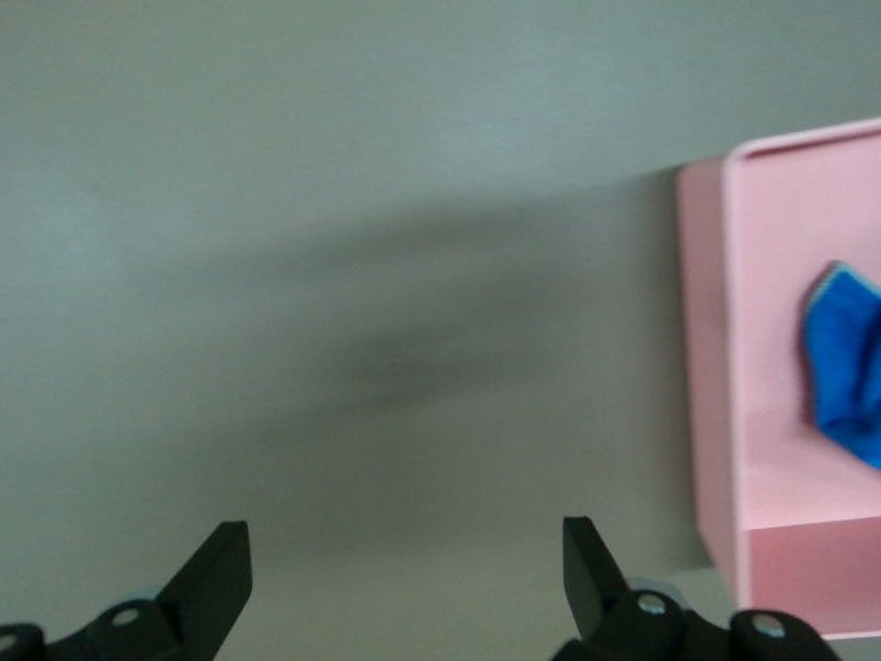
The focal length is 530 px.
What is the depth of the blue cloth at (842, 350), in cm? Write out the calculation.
Real size ≈ 12.6 cm
Opposite edges: (842, 263), (842, 445)
Size in pixels = 445 - 263 = 182 px
Depth = focal length × real size / size in pixels = 530 × 12.6 / 182 = 36.7 cm
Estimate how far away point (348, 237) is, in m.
0.39
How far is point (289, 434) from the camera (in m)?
0.45
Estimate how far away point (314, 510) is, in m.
0.47
